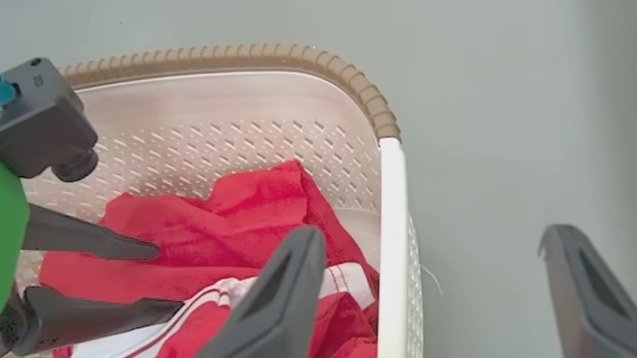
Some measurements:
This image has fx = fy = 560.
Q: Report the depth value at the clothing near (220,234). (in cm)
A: About 29 centimetres.
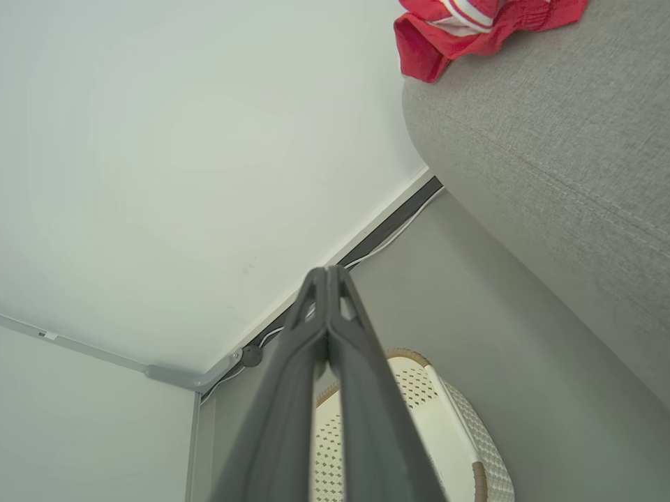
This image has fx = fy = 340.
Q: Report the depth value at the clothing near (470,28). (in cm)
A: About 24 centimetres.
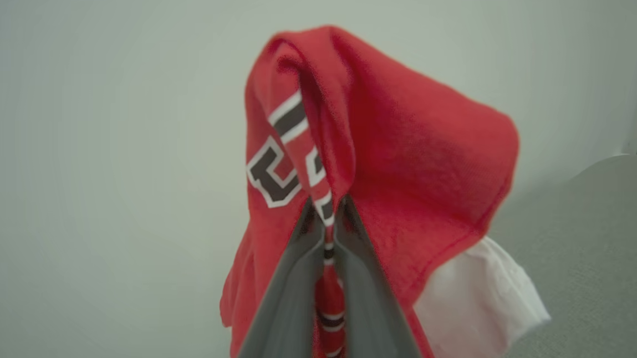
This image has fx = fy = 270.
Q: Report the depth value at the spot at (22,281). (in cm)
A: About 29 centimetres.
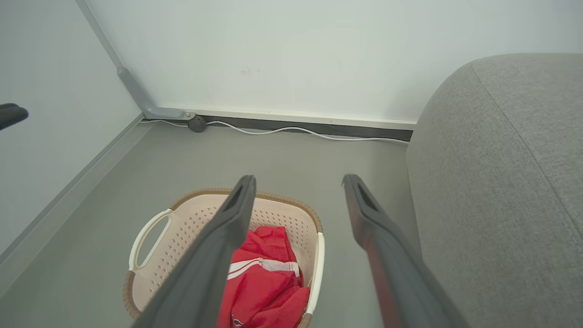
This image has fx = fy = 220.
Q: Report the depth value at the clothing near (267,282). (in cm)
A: About 32 centimetres.
